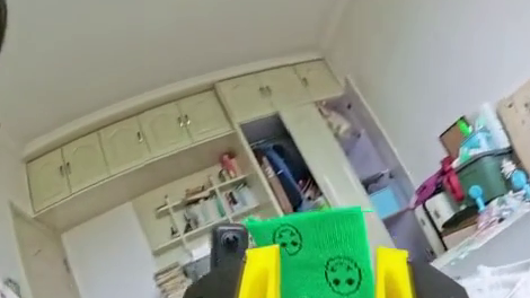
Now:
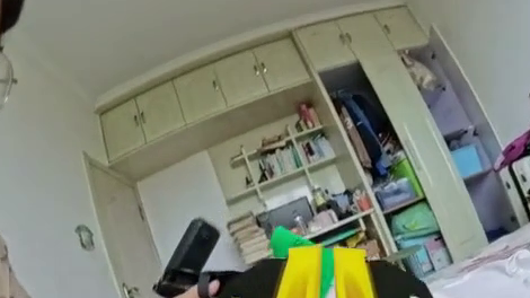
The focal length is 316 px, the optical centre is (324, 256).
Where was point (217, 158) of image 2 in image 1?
[141, 209]
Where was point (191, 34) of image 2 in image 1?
[117, 84]
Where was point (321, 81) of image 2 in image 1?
[243, 133]
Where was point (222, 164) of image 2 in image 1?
[147, 215]
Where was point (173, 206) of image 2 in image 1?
[98, 257]
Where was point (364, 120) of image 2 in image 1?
[285, 168]
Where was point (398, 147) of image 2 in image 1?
[318, 193]
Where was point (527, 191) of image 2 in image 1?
[441, 225]
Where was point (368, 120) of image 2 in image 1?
[288, 168]
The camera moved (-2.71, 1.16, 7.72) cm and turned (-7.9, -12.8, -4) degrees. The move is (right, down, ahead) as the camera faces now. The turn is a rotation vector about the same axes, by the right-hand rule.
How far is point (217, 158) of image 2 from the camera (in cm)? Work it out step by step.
Match in image 1: (141, 209)
Lens distortion: too large to triangulate
Estimated depth ≈ 333.7 cm
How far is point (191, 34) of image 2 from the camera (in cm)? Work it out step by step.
Match in image 1: (117, 84)
Lens distortion: too large to triangulate
Estimated depth ≈ 248.5 cm
